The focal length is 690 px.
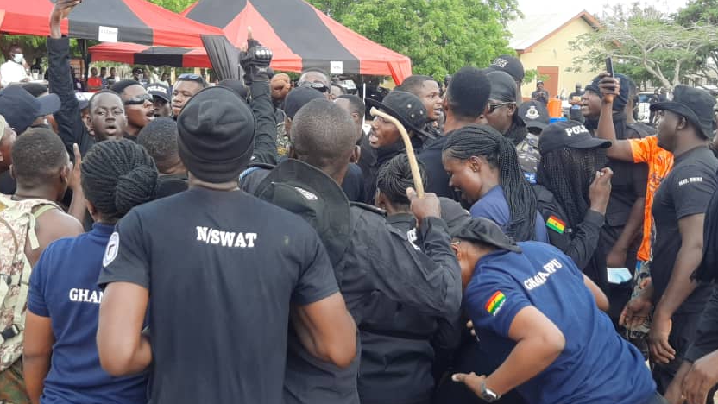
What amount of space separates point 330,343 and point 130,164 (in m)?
1.02

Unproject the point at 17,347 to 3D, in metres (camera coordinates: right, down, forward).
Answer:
(-1.31, 0.56, 2.61)

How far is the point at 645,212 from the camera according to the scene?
4.68 m

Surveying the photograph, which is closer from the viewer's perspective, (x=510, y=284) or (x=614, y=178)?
(x=510, y=284)

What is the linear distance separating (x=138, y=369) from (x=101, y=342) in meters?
0.14

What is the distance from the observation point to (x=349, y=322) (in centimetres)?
218

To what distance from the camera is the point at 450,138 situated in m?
3.65

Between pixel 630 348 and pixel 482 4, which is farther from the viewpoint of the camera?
pixel 482 4

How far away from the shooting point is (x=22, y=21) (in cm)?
765

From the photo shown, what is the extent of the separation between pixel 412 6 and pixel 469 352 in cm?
2570

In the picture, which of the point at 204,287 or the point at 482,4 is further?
the point at 482,4

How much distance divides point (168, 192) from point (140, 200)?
206 mm

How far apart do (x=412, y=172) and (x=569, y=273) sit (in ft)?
2.42

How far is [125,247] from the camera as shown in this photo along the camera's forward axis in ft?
6.33

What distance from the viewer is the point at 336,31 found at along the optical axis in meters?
13.0

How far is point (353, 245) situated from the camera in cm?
244

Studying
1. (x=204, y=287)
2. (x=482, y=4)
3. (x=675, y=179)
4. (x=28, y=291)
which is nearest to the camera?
(x=204, y=287)

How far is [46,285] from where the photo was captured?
7.48ft

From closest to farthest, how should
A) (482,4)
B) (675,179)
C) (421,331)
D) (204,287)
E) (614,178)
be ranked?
(204,287), (421,331), (675,179), (614,178), (482,4)

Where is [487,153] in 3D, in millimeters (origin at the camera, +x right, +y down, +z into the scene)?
(642, -244, 3470)

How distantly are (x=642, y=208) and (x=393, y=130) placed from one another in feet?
5.89

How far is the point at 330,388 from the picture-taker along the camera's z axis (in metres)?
2.34

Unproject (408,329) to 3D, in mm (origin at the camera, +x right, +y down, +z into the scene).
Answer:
(209, 536, 2909)
